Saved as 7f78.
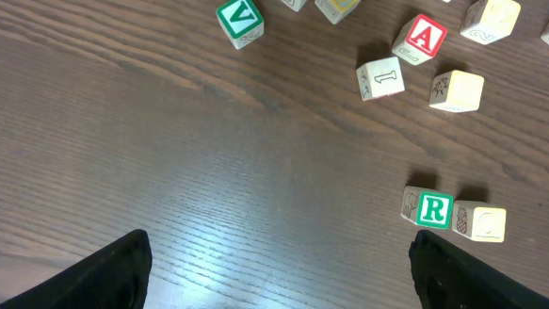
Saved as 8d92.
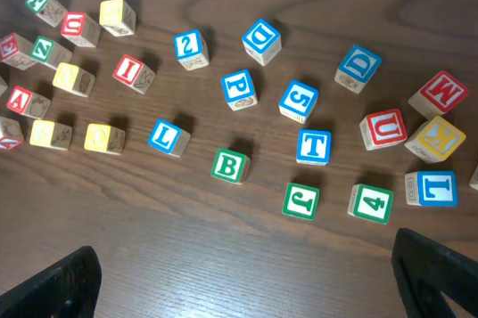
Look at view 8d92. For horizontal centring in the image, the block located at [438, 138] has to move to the left.
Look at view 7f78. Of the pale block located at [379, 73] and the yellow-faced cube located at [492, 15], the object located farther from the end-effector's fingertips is the yellow-faced cube.
